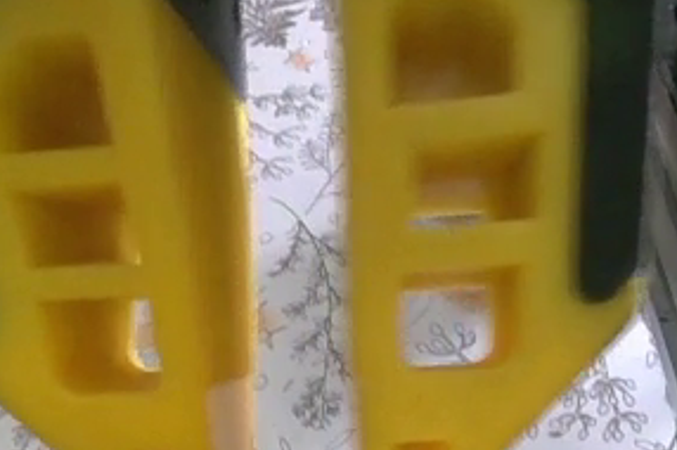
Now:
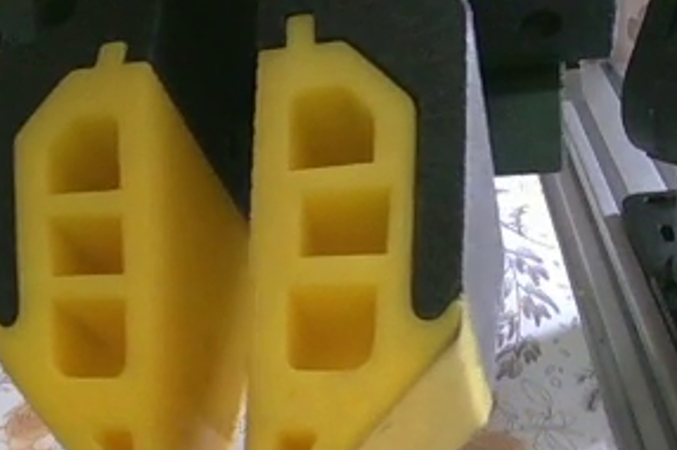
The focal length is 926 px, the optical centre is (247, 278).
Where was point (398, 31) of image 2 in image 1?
moved
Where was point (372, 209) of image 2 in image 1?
moved
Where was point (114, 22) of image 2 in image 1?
moved
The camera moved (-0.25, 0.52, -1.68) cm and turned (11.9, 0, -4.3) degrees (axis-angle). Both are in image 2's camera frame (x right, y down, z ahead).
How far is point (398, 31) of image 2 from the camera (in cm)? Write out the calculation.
Same point in image 1: it moved, so can't triangulate
Depth ~ 10.9 cm
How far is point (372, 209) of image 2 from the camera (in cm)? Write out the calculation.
Same point in image 1: it moved, so can't triangulate
Depth ~ 10.9 cm
